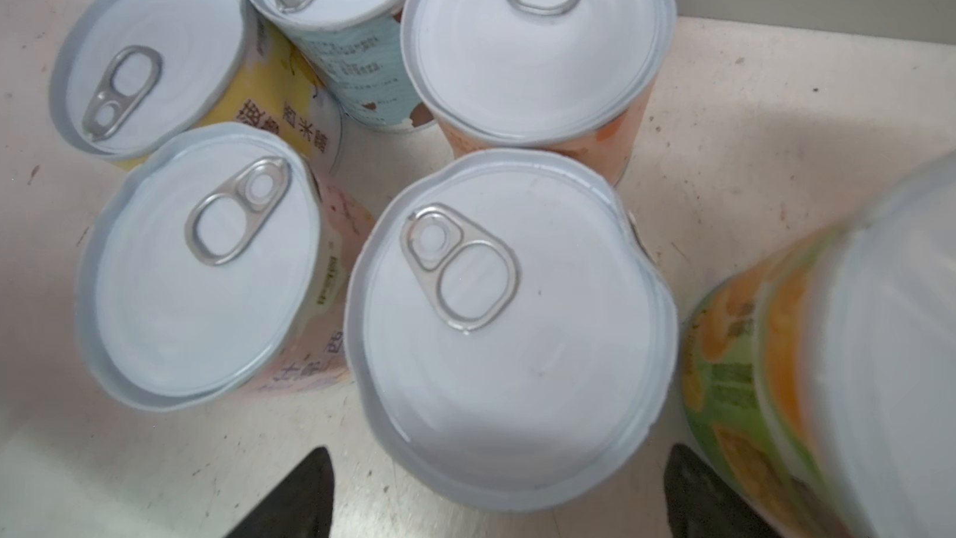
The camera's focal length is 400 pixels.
<question>How far should the hand move laterally to line up with the pull-tab can at (x=227, y=239)? [mm] Answer in a sentence.</question>
<answer>To line the gripper up with the pull-tab can at (x=227, y=239), it needs to move 71 millimetres left.</answer>
<question>How far from the camera would you say the pull-tab can at (x=227, y=239) is? [mm] Answer in a sentence.</question>
<answer>Along the camera's viewing axis, the pull-tab can at (x=227, y=239) is 109 millimetres out.</answer>
<question>Is the pull-tab can at (x=227, y=239) higher or lower than the gripper's aim point in the wrist camera, and by what distance? [mm] Answer in a sentence.</question>
<answer>In the tool frame, the pull-tab can at (x=227, y=239)'s up/down displacement from the approach line is 39 millimetres up.</answer>
